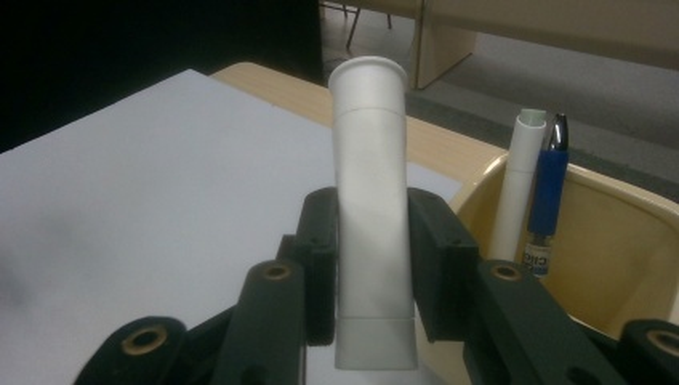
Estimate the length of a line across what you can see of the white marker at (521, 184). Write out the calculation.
True size ≈ 1.2 cm
Opposite edges: (503, 181), (531, 187)
Size in pixels = sqrt((531 - 503)^2 + (187 - 181)^2) = 29 px
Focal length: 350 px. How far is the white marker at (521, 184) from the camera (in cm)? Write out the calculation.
Depth = focal length * true size / size in pixels = 350 * 1.2 / 29 = 14.5 cm
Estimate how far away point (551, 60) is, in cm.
200.2
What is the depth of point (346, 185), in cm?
10.1
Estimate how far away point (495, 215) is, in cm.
17.3
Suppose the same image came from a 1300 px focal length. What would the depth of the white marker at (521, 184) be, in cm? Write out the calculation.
Depth = focal length * true size / size in pixels = 1300 * 1.2 / 29 = 53.8 cm
